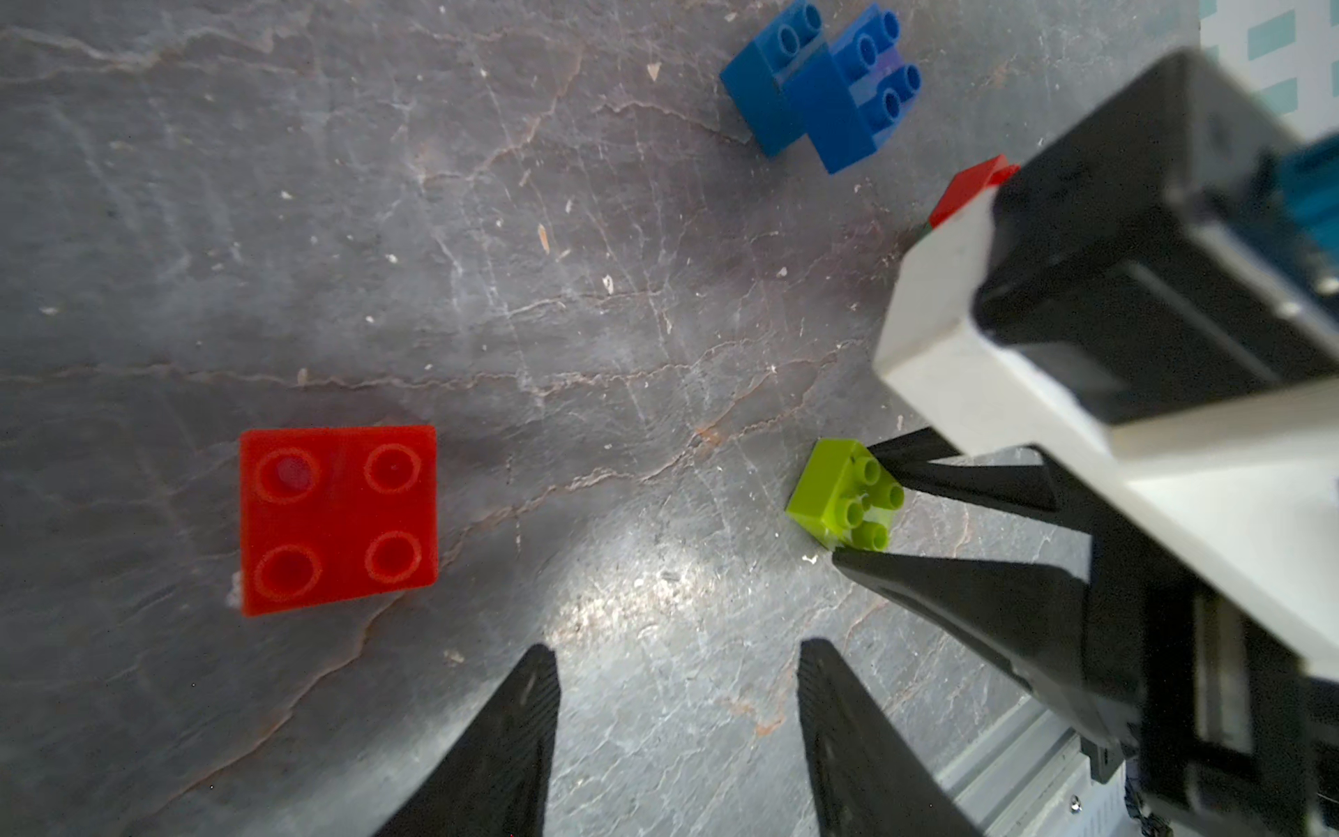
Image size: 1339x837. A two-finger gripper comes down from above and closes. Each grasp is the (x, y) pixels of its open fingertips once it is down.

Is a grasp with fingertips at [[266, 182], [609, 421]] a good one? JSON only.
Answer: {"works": false, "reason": "misses"}

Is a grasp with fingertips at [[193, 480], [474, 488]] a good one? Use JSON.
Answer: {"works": true}

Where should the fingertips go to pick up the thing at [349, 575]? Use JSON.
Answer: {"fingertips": [[186, 516], [483, 492]]}

